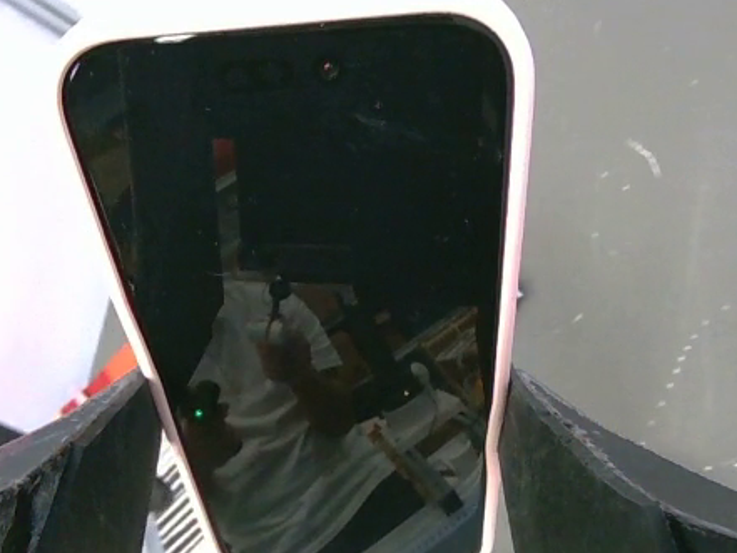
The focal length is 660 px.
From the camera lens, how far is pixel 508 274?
12.0 centimetres

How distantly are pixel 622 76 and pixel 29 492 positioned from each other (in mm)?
554

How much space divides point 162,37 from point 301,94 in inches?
0.86

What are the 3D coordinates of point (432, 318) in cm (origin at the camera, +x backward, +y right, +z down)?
(-12.5, 1.2, 0.8)

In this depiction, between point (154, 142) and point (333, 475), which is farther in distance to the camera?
point (333, 475)

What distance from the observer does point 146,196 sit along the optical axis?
0.360 ft

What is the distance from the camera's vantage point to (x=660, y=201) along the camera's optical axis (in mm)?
487

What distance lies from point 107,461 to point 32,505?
25mm

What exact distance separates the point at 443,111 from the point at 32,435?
0.267 feet

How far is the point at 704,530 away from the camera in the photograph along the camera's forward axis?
6.4cm

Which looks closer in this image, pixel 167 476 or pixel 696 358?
pixel 696 358

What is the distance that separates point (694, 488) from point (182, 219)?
87 mm

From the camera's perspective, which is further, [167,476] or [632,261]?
[167,476]

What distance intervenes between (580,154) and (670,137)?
6.8cm

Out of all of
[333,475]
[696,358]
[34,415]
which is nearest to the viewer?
[333,475]

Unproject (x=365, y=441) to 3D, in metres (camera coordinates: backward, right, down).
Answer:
(-0.145, -0.001, 0.037)

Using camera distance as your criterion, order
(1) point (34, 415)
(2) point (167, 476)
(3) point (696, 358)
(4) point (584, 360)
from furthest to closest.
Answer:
(1) point (34, 415)
(2) point (167, 476)
(4) point (584, 360)
(3) point (696, 358)

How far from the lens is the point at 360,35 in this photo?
0.314 ft

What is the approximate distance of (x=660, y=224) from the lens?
0.482 meters

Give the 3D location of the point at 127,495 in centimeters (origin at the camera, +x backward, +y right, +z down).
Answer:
(-11.3, -4.2, 3.9)

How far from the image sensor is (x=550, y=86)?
57.4 cm

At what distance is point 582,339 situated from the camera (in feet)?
1.603

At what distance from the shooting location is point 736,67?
48.7cm
